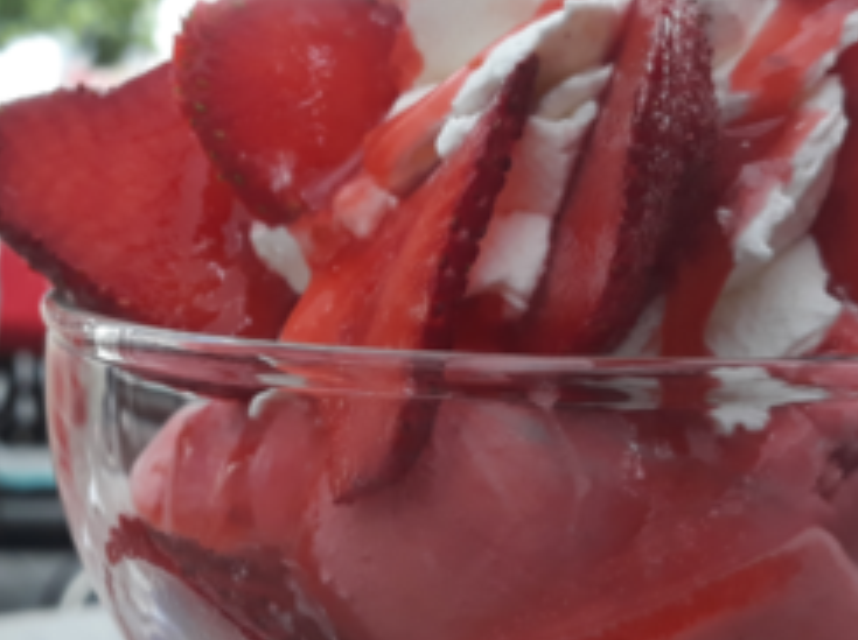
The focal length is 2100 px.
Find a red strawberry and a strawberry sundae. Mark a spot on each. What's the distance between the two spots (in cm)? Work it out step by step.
Red strawberry: pixel (407, 295), depth ≈ 22.2 cm
Strawberry sundae: pixel (597, 347), depth ≈ 22.3 cm
Offset in the image plane ≈ 2.1 cm
Depth offset = 22.3 - 22.2 = 0.1 cm
Total distance = √(offset in the image plane² + depth offset²) = √(2.1² + 0.1²) = 2.1 cm
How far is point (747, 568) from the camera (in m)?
0.21
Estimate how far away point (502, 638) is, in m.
0.21
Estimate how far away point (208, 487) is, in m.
0.23
